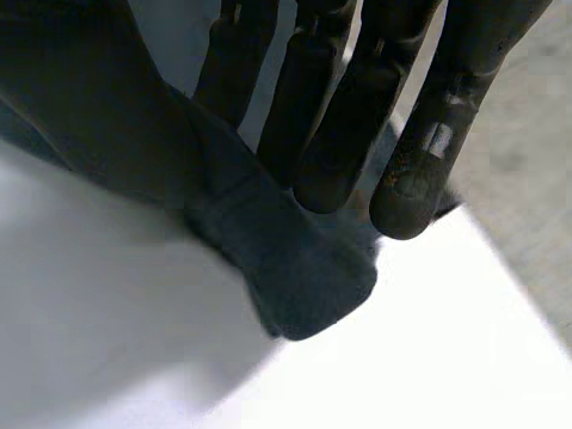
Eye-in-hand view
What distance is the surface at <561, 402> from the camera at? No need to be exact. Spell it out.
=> Forty-seven centimetres
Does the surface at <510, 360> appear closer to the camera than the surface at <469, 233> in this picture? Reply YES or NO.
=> YES
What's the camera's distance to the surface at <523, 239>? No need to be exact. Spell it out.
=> Fifty-six centimetres
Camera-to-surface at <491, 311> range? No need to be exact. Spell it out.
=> Forty-eight centimetres
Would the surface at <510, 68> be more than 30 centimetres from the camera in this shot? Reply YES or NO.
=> YES
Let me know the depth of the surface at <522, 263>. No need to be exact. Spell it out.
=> Fifty-six centimetres
